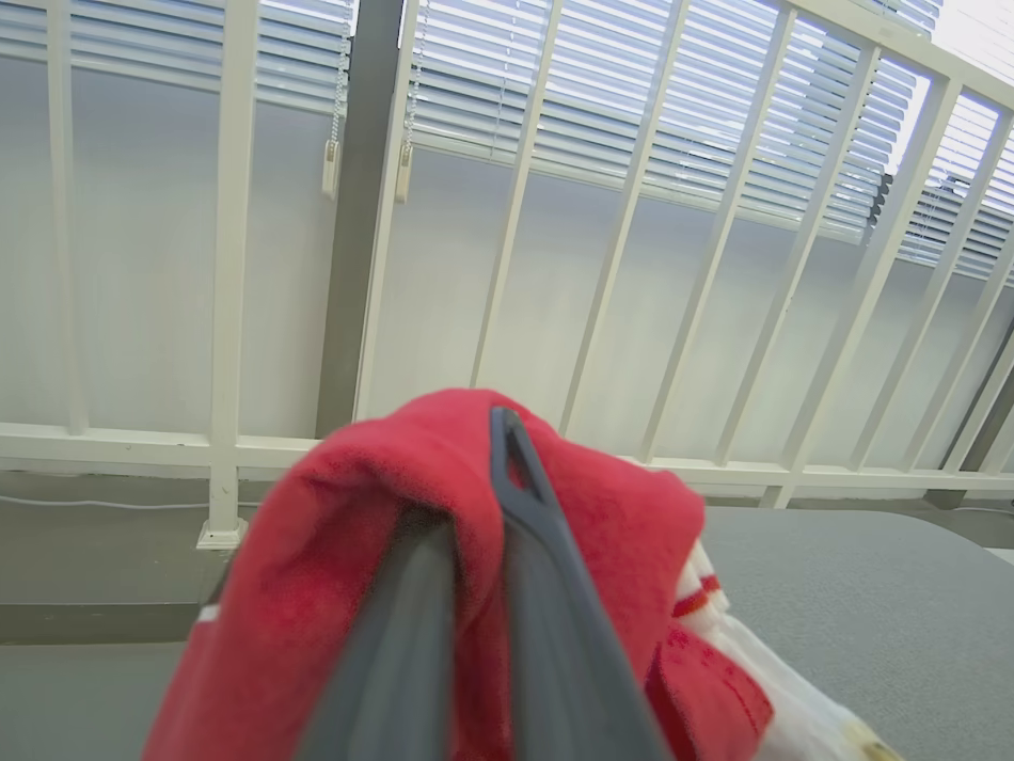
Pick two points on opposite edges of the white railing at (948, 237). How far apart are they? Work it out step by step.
True size ~ 85.9 cm
Edge pixels: (870, 487), (999, 80)
Apparent size = sqrt((999 - 870)**2 + (487 - 80)**2) = 427 px
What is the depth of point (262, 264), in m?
0.96
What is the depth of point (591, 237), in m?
0.90
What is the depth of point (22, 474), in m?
0.84
